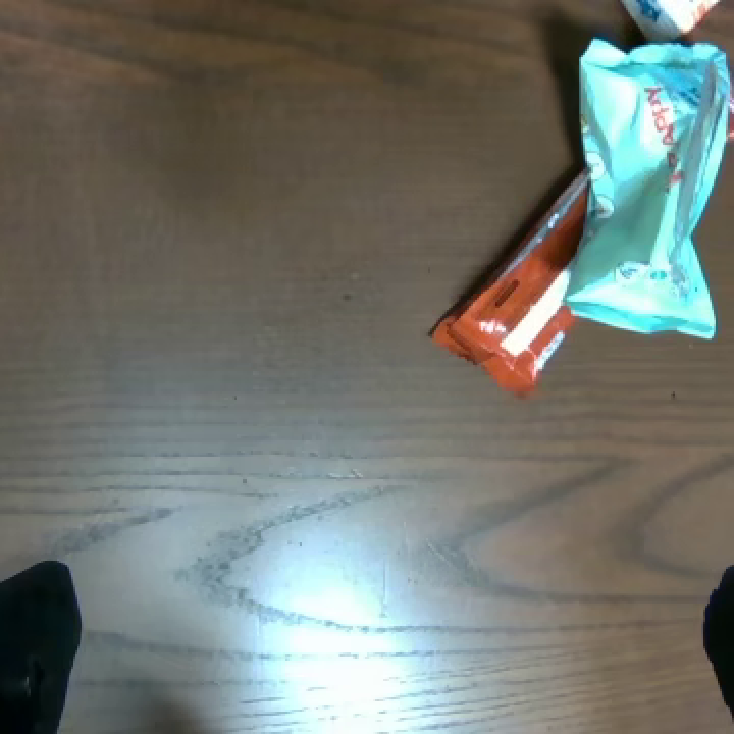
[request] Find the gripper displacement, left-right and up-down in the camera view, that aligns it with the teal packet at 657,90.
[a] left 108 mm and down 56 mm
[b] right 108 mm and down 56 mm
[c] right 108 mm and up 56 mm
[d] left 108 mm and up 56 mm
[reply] c
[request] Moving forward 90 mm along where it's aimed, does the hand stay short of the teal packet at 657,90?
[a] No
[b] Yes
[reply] b
